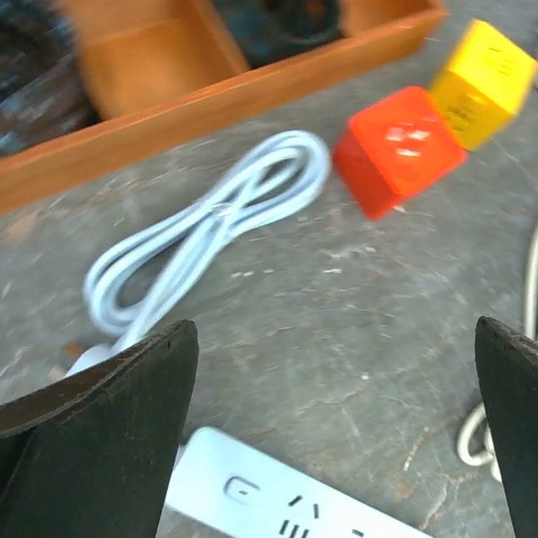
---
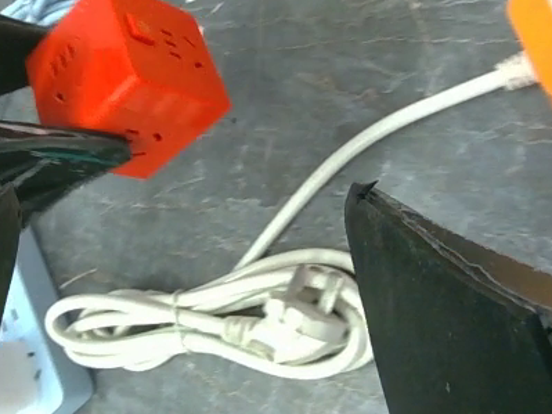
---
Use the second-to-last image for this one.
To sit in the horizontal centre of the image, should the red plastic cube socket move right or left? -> left
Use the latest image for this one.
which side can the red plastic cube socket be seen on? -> left
